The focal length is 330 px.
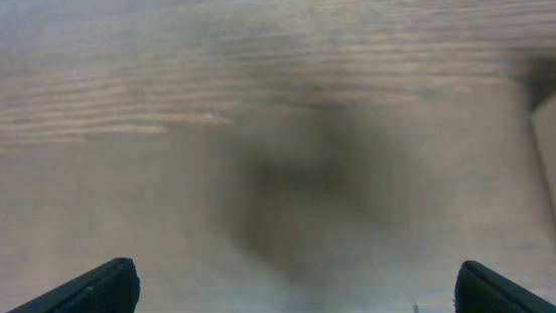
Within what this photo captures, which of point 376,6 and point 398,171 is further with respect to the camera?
point 376,6

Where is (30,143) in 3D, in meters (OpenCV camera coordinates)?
(-0.230, -0.012, 0.313)

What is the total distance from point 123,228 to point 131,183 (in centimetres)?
3.8

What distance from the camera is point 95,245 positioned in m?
0.268

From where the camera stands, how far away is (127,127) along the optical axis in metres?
0.304

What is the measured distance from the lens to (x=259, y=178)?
268mm

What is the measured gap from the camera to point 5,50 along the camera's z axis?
35.9cm

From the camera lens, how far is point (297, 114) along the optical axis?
0.931 feet

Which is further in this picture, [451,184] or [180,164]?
[180,164]

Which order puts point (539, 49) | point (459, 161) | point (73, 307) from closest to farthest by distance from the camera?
point (73, 307)
point (459, 161)
point (539, 49)

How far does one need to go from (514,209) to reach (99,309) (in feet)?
0.870

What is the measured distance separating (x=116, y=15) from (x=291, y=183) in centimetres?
26.6

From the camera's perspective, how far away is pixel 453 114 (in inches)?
10.37

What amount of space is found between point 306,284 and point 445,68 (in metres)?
0.215

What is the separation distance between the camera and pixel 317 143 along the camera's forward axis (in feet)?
0.892

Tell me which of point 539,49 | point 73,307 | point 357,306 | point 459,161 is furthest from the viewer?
point 539,49

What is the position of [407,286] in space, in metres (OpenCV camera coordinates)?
(0.092, 0.092, 0.225)

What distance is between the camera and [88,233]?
10.74 inches

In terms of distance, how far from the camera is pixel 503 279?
0.077m

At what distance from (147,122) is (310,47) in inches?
6.49

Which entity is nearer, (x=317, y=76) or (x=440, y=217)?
(x=440, y=217)

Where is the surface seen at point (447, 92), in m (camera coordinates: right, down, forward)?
(0.144, -0.055, 0.271)

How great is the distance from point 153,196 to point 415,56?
25.7cm
